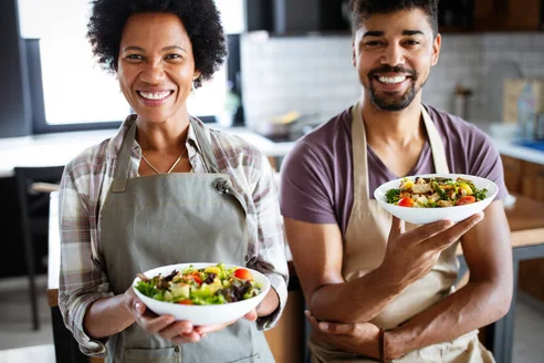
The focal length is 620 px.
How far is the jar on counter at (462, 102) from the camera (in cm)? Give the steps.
Edges: (464, 85), (459, 116)
Real span ≈ 24.1 cm
Span in pixels = √((464 - 459)² + (116 - 85)²) = 31 px
Depth = focal length × real span / span in pixels = 620 × 24.1 / 31 = 482.0 cm
